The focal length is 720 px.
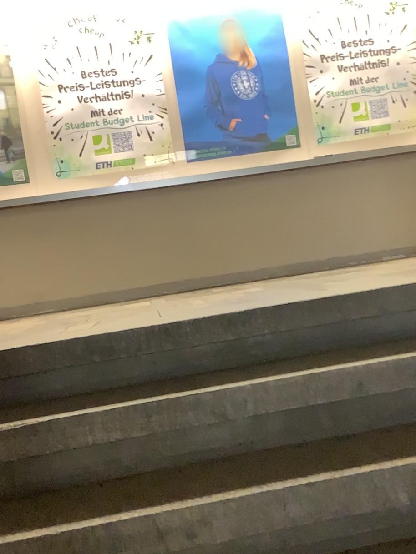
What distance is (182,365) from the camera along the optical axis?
203cm

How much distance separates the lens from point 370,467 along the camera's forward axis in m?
1.47

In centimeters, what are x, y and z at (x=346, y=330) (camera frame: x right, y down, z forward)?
(40, 16, 206)

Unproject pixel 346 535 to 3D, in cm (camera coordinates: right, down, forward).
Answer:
(29, 53, 149)

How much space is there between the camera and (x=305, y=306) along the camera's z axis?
6.80ft

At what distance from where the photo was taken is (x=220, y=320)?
2.05 metres

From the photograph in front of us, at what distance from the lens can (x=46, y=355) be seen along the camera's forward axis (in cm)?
201

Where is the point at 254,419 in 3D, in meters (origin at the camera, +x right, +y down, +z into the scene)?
(0.11, 0.34, 1.75)

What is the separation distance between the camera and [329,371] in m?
1.77

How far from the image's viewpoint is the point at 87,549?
56.1 inches

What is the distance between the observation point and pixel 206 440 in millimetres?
1751

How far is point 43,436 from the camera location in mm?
1707
